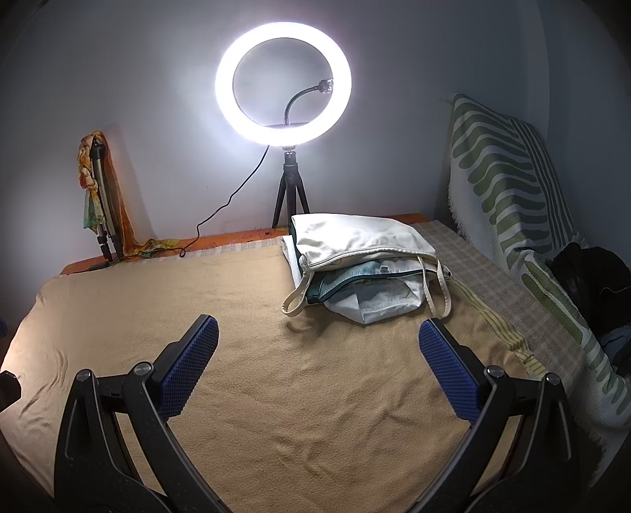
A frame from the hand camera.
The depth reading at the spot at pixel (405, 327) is 13 in.
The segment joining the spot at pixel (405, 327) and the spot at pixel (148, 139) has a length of 26 in.
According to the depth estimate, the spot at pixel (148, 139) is 17 in from the camera.
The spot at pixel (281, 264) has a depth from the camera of 18 in.
